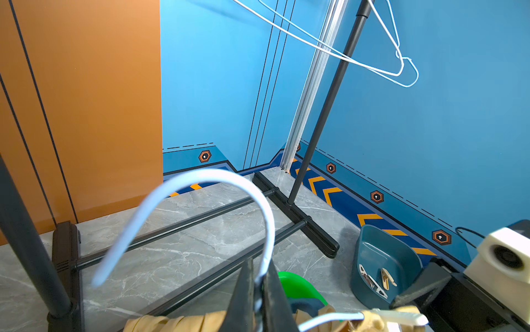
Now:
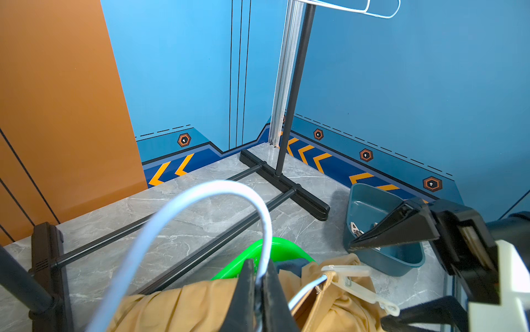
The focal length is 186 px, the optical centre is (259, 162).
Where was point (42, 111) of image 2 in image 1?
[89, 118]
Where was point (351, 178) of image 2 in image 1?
[359, 216]
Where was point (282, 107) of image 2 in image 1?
[298, 135]
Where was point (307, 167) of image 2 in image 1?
[317, 198]
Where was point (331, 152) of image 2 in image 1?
[342, 188]
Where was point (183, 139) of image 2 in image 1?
[204, 155]
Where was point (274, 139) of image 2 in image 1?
[286, 164]
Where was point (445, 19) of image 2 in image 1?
[465, 87]
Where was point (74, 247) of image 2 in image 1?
[91, 249]
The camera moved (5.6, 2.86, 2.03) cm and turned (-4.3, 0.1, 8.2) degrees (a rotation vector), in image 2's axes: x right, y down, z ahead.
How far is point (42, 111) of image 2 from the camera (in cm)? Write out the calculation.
Same point in image 1: (89, 118)
Lens distortion: small
Without the rotation = (89, 118) rotated by (4.3, -0.1, -8.2) degrees = (80, 128)
Parallax in x = 80 - 42 = 38 px
Pixels from centre = 80 - 259 = -179 px
Depth = (focal length · move right - pixels from centre · move ahead) / parallax = (186 · 5.6 - (-179) · 2.03) / 38 = (1041.6 - (-363.37)) / 38 = 1404.97 / 38 = 37.0 cm
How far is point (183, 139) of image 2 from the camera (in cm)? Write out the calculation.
Same point in image 1: (204, 155)
Lens distortion: small
Without the rotation = (204, 155) rotated by (4.3, -0.1, -8.2) degrees = (202, 149)
Parallax in x = 202 - 183 = 19 px
Pixels from centre = 202 - 259 = -57 px
Depth = (focal length · move right - pixels from centre · move ahead) / parallax = (186 · 5.6 - (-57) · 2.03) / 19 = (1041.6 - (-115.71)) / 19 = 1157.31 / 19 = 60.9 cm
